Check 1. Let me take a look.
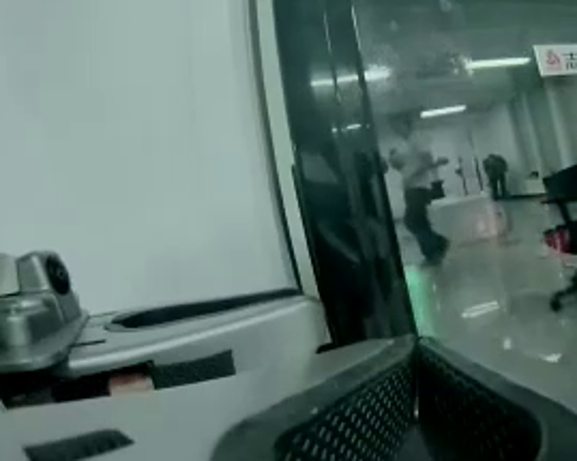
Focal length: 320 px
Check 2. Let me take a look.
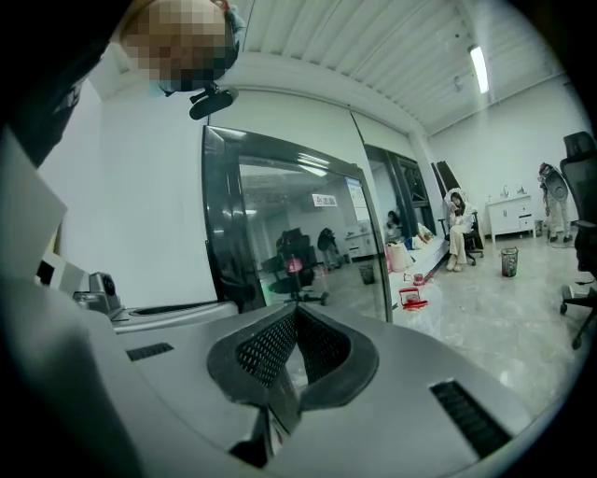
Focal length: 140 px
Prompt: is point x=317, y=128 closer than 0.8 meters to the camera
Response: no

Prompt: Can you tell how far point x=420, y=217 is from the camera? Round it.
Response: about 2.21 meters

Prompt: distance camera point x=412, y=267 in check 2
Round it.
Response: about 1.24 meters

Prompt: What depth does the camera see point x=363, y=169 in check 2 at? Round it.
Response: about 1.53 meters

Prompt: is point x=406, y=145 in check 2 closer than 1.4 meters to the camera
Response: no

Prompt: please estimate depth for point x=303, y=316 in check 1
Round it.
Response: about 0.15 meters

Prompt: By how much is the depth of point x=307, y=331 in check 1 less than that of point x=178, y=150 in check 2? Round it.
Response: 0.53 meters

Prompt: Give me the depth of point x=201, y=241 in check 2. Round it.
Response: about 0.71 meters

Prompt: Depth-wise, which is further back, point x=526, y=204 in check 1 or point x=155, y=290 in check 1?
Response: point x=155, y=290 in check 1

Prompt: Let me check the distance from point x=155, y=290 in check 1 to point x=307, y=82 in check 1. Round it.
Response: about 0.81 meters

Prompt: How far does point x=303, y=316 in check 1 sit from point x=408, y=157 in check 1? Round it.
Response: about 0.10 meters

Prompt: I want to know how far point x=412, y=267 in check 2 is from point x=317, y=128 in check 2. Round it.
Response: about 1.82 meters

